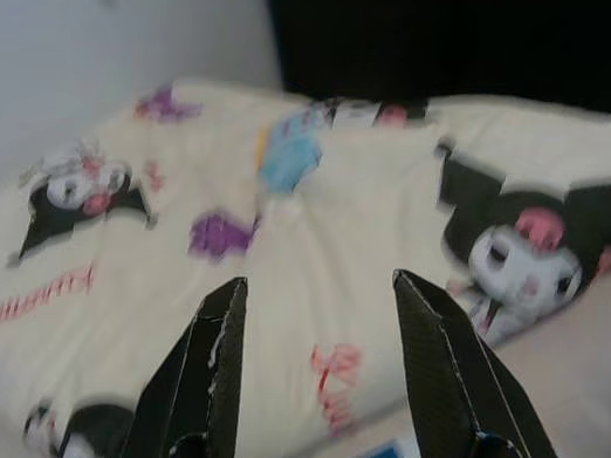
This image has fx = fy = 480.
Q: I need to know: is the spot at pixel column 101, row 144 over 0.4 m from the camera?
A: yep
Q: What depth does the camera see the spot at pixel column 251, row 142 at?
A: 0.711 m
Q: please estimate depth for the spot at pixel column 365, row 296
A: 0.415 m
